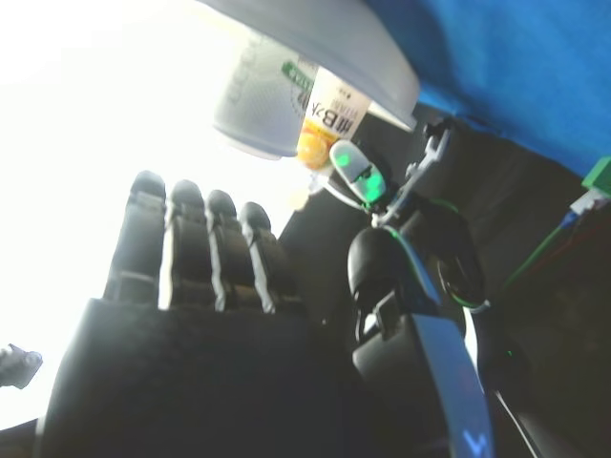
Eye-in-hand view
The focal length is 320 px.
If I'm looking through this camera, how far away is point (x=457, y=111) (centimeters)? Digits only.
44.0

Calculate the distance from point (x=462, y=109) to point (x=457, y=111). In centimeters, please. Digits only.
3.1

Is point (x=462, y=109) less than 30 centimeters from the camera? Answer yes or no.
no

